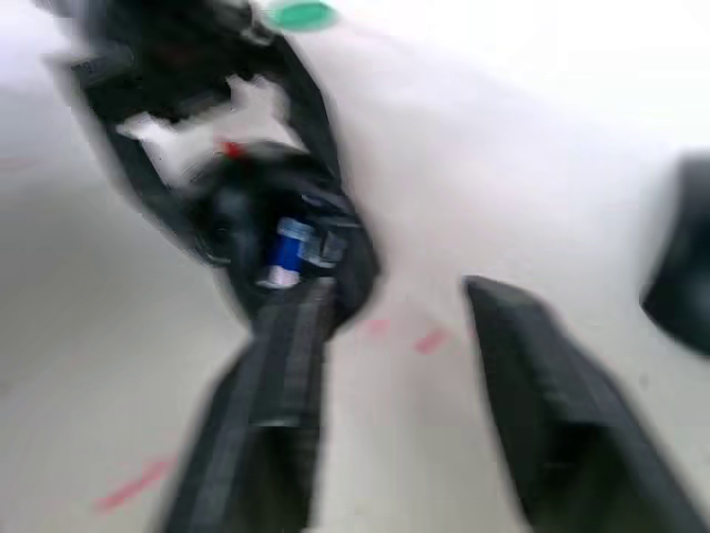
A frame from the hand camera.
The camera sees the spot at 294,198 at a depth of six inches.
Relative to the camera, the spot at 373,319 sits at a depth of six inches.
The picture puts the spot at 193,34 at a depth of six inches.
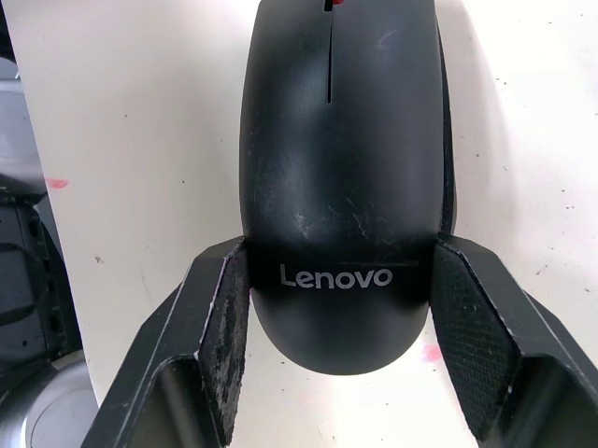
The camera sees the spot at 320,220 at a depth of three inches.
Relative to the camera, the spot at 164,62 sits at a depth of five inches.
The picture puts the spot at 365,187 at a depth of three inches.
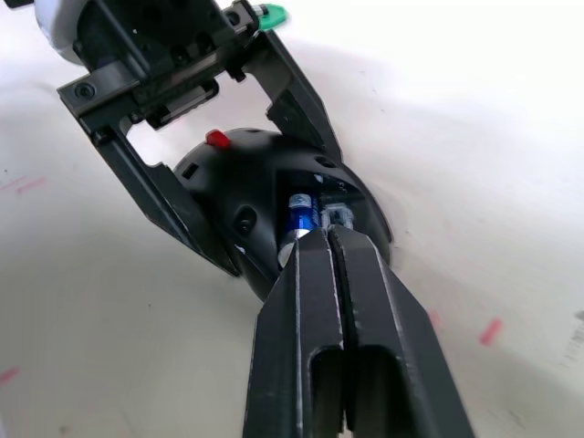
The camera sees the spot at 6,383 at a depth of five inches.
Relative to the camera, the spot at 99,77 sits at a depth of five inches.
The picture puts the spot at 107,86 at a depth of five inches.
